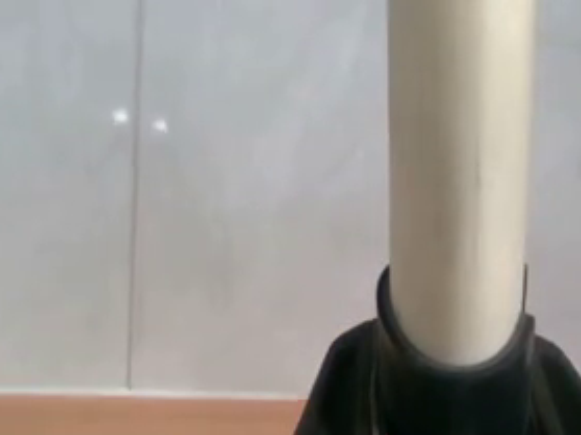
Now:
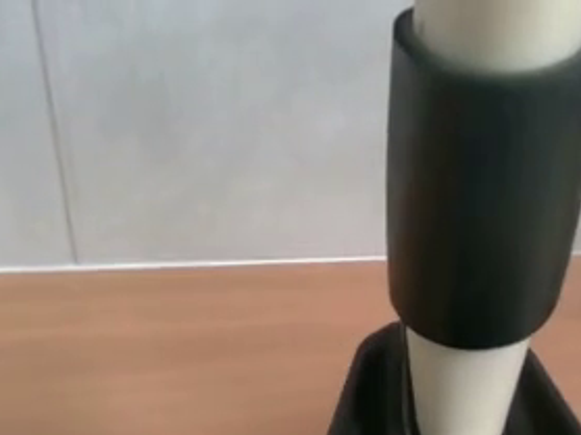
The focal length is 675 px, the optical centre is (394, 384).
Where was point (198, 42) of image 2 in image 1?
[261, 218]
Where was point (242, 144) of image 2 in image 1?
[286, 298]
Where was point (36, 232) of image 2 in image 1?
[99, 361]
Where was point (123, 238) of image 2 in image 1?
[173, 370]
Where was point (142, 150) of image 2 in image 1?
[201, 300]
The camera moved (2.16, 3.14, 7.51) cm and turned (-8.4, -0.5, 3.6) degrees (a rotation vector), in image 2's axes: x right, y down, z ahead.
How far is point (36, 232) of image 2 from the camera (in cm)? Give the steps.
Match in image 1: (99, 361)
Lens distortion: small
Corrected for the turn = (99, 361) rotated by (8.4, 0.5, -3.6) degrees = (98, 280)
Disparity in x = 98 - 36 = 62 px
Pixels from centre = 98 - 394 = -296 px
Depth = (focal length * move right - pixels from centre * move ahead) / disparity = (675 * 2.16 - (-296) * 7.51) / 62 = (1458 - (-2222.96)) / 62 = 3680.96 / 62 = 59.4 cm
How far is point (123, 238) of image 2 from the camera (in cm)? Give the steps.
Match in image 1: (173, 370)
Lens distortion: small
Corrected for the turn = (173, 370) rotated by (8.4, 0.5, -3.6) degrees = (173, 284)
Disparity in x = 173 - 123 = 50 px
Pixels from centre = 173 - 394 = -221 px
Depth = (focal length * move right - pixels from centre * move ahead) / disparity = (675 * 2.16 - (-221) * 7.51) / 50 = (1458 - (-1659.71)) / 50 = 3117.71 / 50 = 62.4 cm
